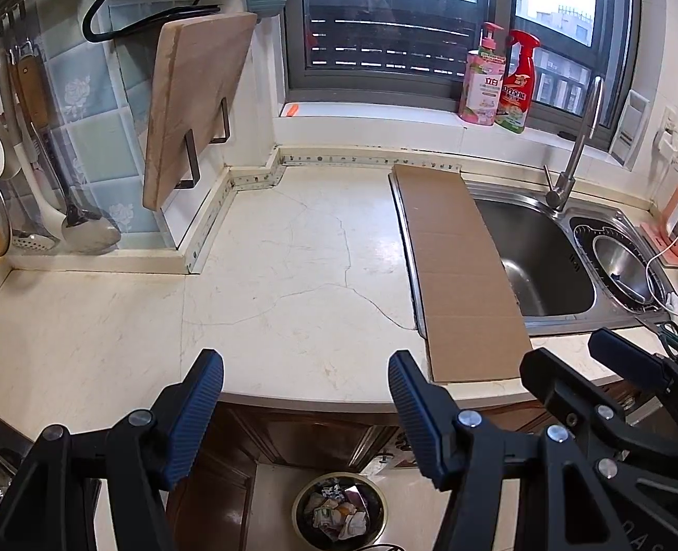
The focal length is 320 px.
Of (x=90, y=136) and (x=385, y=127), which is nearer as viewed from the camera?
(x=90, y=136)

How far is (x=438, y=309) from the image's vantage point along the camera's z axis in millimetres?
438

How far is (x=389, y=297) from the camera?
45.8cm

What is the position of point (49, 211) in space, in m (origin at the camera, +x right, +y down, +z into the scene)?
(-0.503, -0.115, 0.386)

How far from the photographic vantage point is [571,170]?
0.611m

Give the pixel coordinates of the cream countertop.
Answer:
(284,274)

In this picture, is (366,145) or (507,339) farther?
(366,145)

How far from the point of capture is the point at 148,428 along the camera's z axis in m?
0.070

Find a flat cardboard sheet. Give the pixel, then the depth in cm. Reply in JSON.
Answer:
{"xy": [459, 269], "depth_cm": 49.3}

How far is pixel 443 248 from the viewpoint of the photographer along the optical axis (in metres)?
0.524

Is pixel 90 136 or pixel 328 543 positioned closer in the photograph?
pixel 90 136

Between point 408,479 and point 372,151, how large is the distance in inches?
38.29

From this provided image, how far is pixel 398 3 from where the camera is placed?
0.615 m

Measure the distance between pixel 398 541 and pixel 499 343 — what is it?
797 millimetres

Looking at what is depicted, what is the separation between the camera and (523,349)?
39.2 cm

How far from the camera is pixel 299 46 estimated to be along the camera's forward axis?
27.75 inches

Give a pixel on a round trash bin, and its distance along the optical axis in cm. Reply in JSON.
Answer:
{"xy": [339, 513], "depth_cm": 72.0}

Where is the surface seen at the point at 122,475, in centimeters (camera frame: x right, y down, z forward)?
(-5.1, 4.9, 5.4)

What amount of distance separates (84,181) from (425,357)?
581mm

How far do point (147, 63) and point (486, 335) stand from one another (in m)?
0.587
